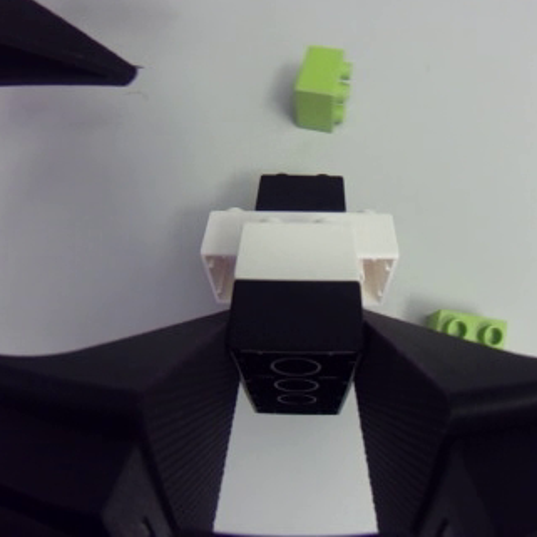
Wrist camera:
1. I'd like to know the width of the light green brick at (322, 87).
To fit around the light green brick at (322, 87), the fingers should spread 2.5cm.
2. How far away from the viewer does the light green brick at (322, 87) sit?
Seen from the camera, the light green brick at (322, 87) lies at a depth of 16.8cm.
